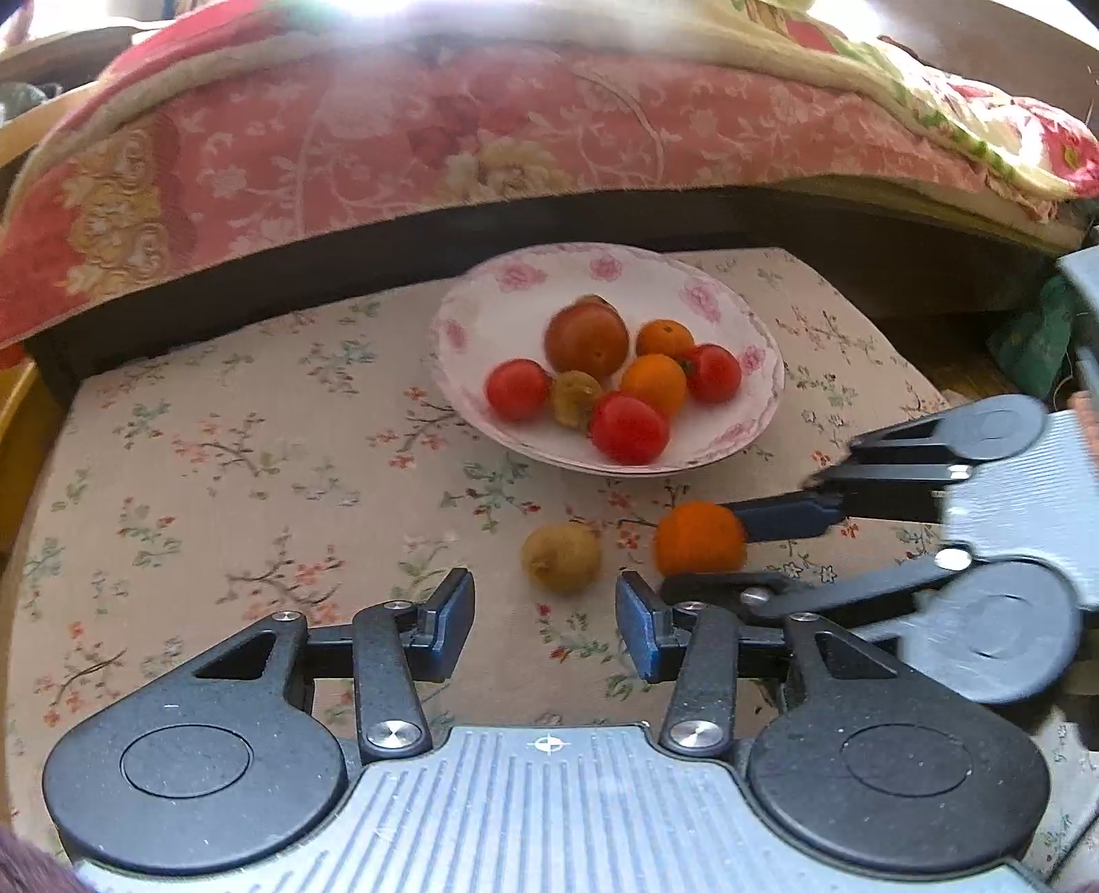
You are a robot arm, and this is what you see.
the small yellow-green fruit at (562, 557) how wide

~3.0 cm

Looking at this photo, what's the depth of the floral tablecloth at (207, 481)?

~21.3 cm

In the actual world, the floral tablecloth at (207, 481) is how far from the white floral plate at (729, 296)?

~30.0 cm

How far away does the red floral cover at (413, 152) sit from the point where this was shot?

~26.5 cm

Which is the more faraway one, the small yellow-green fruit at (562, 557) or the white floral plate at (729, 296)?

the white floral plate

